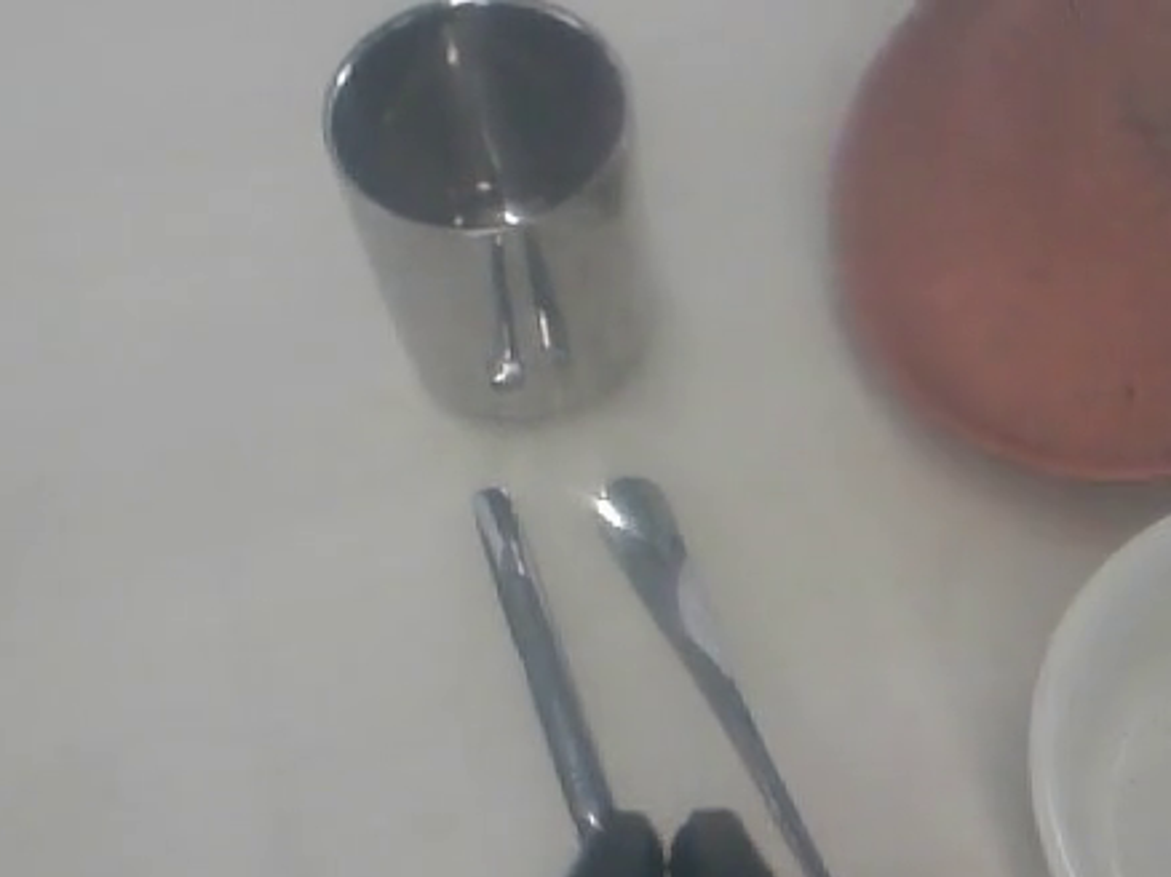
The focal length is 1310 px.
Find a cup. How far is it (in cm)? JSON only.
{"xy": [479, 113], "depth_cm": 31.9}
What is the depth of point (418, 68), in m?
0.302
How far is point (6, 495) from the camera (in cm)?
34.3
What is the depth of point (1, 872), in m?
0.299
